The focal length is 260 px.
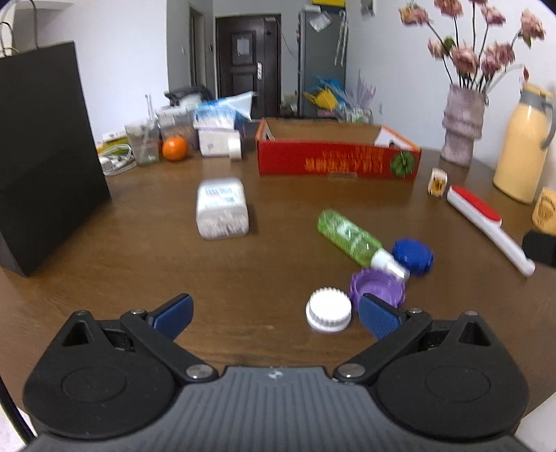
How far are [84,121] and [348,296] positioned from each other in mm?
503

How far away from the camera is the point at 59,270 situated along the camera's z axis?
261 millimetres

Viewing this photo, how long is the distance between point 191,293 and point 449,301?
0.901ft

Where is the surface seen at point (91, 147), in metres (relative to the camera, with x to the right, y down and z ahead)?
(-0.344, -0.157, 0.372)

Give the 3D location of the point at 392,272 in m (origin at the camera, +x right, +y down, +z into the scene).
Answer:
(0.118, 0.042, 0.245)

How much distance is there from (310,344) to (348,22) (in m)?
3.356

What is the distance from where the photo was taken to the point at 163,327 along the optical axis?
100 mm

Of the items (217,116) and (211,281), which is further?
(217,116)

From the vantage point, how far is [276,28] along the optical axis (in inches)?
142.56

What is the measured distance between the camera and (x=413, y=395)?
45mm

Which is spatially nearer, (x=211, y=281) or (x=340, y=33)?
(x=211, y=281)

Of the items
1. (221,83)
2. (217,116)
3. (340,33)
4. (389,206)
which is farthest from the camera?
(221,83)

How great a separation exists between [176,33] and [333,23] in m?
1.846

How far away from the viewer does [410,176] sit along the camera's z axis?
19.03 inches

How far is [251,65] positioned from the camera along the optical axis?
403.6 centimetres

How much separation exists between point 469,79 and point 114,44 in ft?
10.599

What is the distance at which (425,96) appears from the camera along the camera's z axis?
115.6 centimetres

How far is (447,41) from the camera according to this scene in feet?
1.344

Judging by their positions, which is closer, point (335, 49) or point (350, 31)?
point (350, 31)

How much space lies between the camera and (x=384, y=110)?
1.753m

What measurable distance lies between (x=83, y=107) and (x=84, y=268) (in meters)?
0.297

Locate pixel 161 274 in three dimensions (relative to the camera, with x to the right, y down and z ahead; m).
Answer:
(-0.129, 0.048, 0.269)

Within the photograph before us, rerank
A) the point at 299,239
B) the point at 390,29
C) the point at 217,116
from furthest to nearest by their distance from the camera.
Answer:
the point at 390,29
the point at 217,116
the point at 299,239
